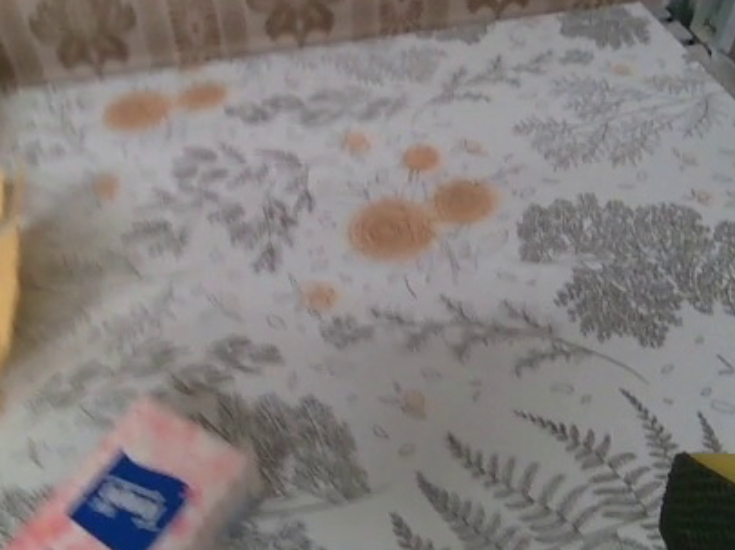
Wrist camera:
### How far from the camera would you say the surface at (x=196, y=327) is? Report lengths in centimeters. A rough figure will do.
around 31 cm

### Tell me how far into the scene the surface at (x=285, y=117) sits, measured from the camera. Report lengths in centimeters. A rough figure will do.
around 41 cm

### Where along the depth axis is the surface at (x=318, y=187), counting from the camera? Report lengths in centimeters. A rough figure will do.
around 37 cm

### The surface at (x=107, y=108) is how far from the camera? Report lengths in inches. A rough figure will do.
around 16 in

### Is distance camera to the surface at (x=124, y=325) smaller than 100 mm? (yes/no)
no

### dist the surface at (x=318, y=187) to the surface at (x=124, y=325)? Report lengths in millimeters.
around 122 mm

